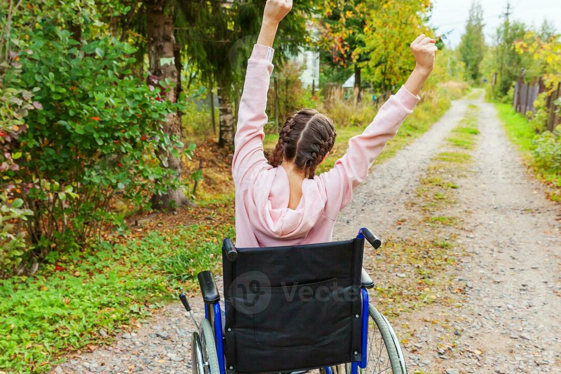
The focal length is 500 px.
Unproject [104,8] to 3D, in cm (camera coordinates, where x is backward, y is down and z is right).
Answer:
(-521, -185, -182)

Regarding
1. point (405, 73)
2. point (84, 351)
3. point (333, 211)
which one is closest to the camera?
point (333, 211)

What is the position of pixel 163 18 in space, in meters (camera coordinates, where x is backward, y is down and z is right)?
(-6.25, -2.09, -1.45)

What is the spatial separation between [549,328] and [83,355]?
11.0 ft

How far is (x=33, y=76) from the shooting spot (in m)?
4.04

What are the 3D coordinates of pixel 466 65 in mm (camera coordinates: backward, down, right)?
(-62403, -15115, 23183)

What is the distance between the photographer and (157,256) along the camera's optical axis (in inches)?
195

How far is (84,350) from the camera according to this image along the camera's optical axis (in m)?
3.36

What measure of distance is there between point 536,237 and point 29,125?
5.50 m

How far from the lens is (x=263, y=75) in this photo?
1996 mm

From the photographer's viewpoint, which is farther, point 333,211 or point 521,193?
point 521,193

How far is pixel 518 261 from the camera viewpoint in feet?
16.9

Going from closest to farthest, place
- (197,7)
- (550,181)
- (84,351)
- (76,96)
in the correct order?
(84,351), (76,96), (197,7), (550,181)

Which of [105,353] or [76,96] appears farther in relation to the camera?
[76,96]

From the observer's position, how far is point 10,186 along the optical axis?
3826 millimetres

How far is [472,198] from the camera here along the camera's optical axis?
7.75m

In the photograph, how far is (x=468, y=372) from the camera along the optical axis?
3192 millimetres

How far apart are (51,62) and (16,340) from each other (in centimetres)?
218

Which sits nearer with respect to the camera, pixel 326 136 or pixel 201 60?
pixel 326 136

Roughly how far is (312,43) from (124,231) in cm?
488

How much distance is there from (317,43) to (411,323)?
27.9 ft

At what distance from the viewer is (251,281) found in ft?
6.17

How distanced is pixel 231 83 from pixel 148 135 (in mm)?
3228
